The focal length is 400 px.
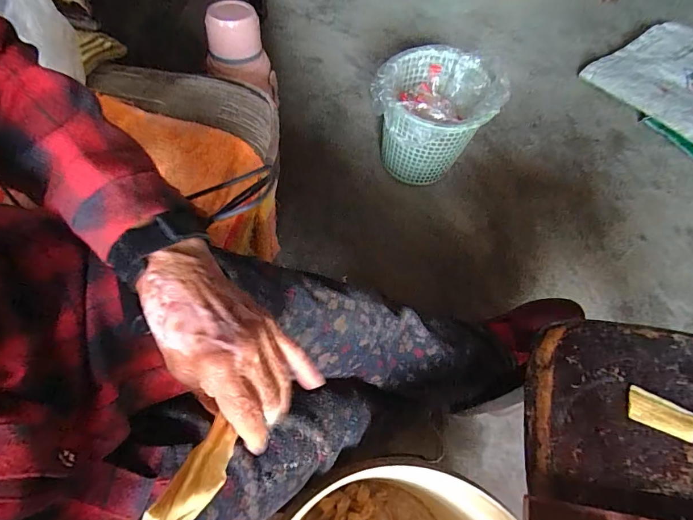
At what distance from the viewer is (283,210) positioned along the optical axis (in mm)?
954

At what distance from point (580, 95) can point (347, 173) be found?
0.793 meters

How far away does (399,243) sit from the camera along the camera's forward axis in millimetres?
973

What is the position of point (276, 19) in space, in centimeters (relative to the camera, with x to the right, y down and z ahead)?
(-23.5, -79.1, 130.5)

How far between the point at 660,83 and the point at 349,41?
3.141 ft

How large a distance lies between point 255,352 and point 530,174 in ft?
3.432

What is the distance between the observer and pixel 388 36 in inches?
57.93

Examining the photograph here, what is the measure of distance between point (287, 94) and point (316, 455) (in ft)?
3.377

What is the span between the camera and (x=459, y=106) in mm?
945

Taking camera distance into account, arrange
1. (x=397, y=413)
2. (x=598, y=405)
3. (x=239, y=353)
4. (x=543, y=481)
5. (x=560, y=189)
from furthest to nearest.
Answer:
(x=560, y=189) > (x=397, y=413) > (x=598, y=405) > (x=543, y=481) > (x=239, y=353)

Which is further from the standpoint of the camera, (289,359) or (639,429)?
(639,429)

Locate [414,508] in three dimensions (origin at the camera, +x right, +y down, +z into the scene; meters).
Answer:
(0.111, 0.417, 0.682)

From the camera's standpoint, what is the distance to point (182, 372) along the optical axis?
251 mm

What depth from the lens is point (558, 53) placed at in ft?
4.338

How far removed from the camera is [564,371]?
39.5 cm

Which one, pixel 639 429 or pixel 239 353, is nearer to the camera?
pixel 239 353

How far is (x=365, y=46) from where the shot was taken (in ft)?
4.272

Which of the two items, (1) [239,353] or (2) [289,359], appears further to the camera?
(2) [289,359]

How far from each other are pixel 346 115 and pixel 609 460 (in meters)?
1.029

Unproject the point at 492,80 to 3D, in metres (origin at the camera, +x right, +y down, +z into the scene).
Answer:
(0.313, -0.391, 0.899)

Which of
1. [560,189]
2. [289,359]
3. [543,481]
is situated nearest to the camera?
[289,359]

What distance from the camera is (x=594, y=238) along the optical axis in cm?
101.9

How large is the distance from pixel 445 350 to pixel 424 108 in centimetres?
51.3
